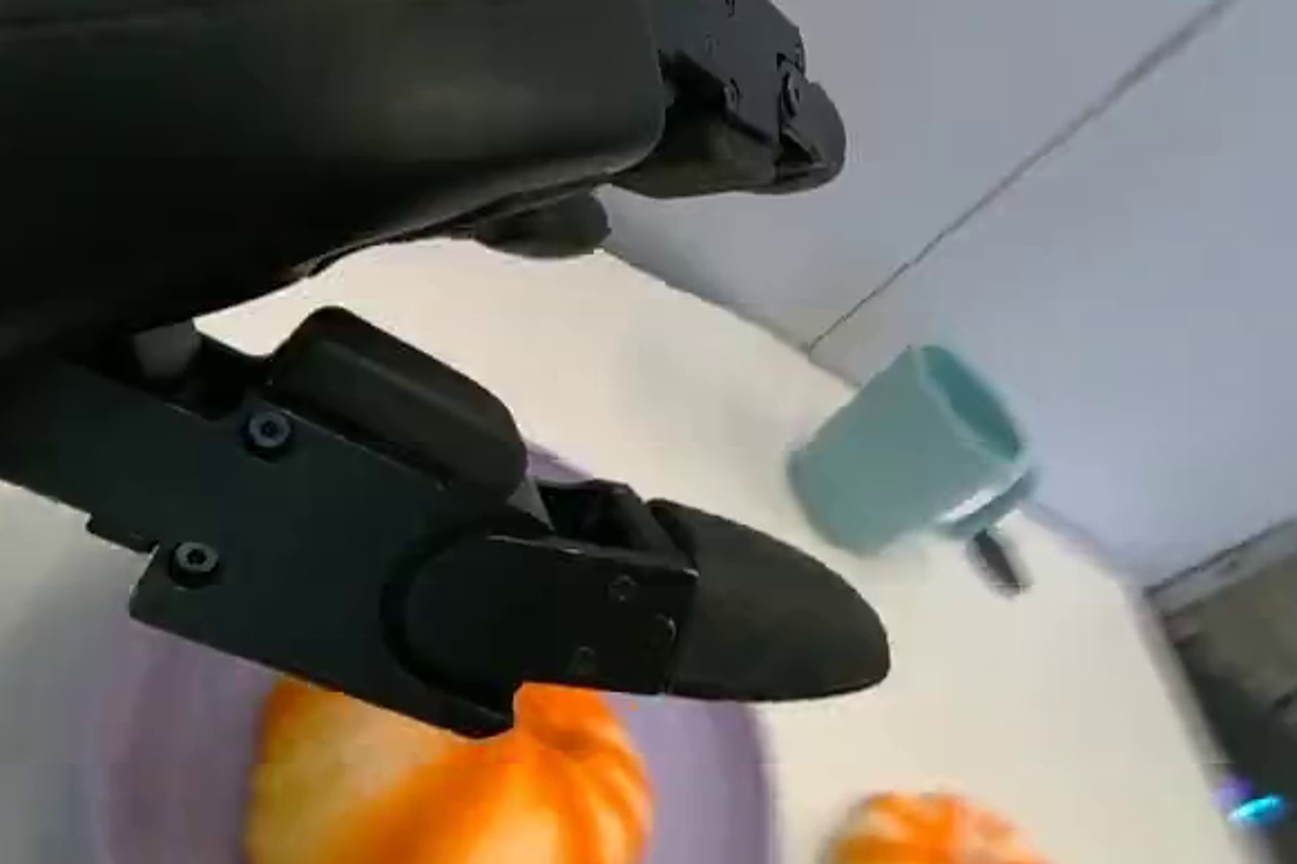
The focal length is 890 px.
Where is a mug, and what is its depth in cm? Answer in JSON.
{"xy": [925, 449], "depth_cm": 37.2}
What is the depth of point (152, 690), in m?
0.195
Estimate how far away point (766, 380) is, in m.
0.482
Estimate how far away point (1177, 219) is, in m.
0.444
